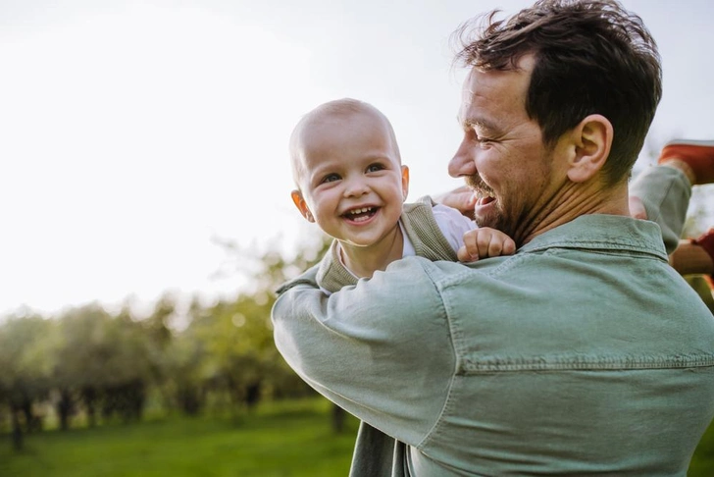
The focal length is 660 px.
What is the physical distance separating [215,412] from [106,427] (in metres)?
8.26

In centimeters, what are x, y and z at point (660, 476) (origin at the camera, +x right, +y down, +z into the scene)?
(80, 63, 173)

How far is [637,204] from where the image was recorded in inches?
107

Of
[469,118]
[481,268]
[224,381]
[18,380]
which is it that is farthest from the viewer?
[224,381]

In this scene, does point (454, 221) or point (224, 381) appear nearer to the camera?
point (454, 221)

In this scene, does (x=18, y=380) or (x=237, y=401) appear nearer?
(x=18, y=380)

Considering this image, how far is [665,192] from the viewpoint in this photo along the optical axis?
9.34 ft

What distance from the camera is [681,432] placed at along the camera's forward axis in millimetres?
1732

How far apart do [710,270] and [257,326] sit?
19.5 m

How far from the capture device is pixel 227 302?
86.4 feet

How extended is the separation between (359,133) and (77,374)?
141 ft

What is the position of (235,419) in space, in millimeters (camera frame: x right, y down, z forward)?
(-7562, 11296, 41062)

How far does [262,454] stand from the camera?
83.9 ft

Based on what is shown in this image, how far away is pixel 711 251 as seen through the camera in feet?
10.3

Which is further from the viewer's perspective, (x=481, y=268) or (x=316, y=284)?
(x=316, y=284)

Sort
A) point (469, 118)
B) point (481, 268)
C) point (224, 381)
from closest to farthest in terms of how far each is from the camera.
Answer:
point (481, 268)
point (469, 118)
point (224, 381)

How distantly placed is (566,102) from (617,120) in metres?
0.17

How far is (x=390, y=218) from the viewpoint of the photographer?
2322mm

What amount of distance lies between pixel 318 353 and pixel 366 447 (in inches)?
21.0

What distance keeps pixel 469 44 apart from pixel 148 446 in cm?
3288

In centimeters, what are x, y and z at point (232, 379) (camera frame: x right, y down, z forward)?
(-809, 917, 4288)

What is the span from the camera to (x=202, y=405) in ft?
164

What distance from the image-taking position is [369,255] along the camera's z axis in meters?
2.40
